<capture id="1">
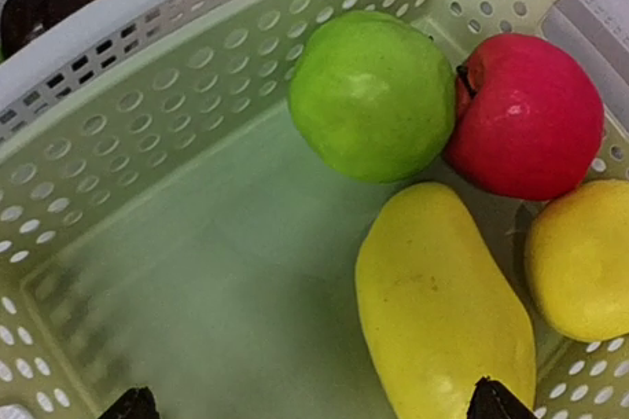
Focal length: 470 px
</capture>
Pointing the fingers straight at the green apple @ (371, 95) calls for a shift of 23 millimetres to the right and 37 millimetres up.
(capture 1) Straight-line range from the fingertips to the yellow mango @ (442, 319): 78 millimetres.
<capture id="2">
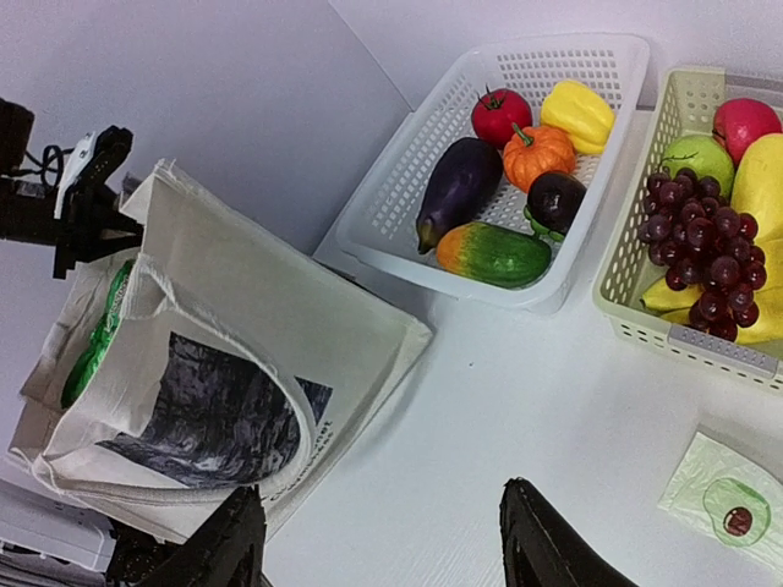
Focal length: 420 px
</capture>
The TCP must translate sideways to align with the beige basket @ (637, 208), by 208 millimetres to the right.
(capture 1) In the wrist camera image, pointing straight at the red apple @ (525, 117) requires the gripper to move up.
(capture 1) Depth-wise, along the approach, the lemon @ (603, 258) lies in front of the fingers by 70 millimetres.
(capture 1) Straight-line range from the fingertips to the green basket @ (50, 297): 150 millimetres.
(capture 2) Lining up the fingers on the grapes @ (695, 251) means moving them 220 millimetres to the right and 10 millimetres up.
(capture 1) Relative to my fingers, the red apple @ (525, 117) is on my right.
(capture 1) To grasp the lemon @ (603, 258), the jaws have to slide right.
